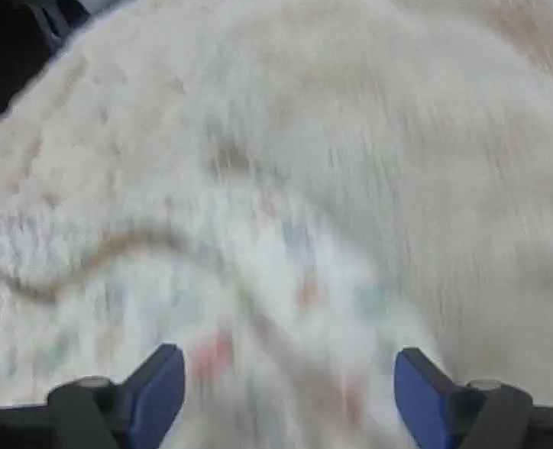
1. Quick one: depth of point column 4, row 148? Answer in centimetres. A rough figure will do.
83 cm
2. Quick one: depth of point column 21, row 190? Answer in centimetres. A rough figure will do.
69 cm
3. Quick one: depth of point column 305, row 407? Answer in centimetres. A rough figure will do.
18 cm
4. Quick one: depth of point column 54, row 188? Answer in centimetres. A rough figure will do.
65 cm
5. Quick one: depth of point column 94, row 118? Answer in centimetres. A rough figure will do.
78 cm
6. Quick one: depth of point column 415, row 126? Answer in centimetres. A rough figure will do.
23 cm
